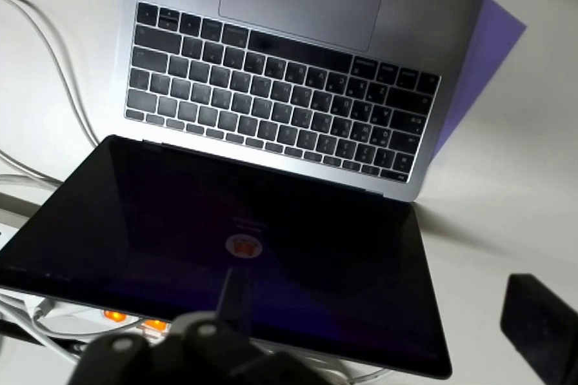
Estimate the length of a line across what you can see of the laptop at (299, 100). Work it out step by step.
Actual span ≈ 31.7 cm
Edges: (113, 100), (450, 100)
Apparent span = 450 - 113 = 337 px
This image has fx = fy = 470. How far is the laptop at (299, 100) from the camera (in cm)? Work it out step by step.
Depth = focal length × actual span / apparent span = 470 × 31.7 / 337 = 44.2 cm
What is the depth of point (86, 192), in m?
0.377
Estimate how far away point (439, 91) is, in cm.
44.0
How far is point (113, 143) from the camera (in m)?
0.446
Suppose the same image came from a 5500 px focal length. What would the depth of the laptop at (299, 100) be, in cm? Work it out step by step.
Depth = focal length × actual span / apparent span = 5500 × 31.7 / 337 = 517.4 cm
